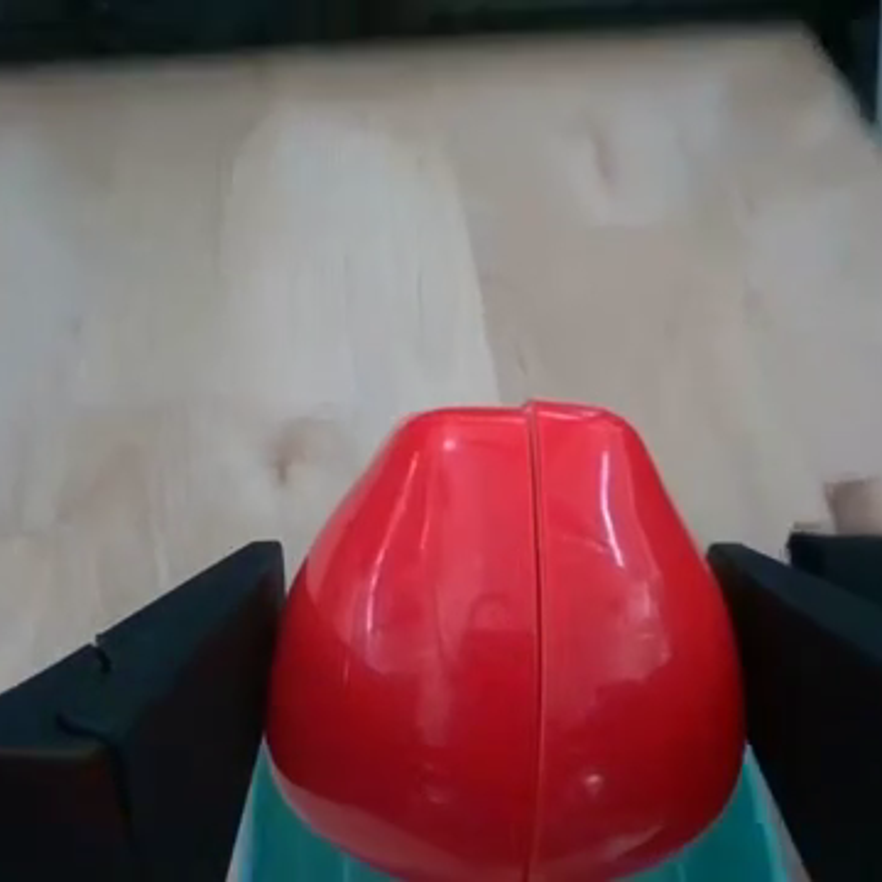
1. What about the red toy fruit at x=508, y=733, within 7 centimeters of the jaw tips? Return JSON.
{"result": true}
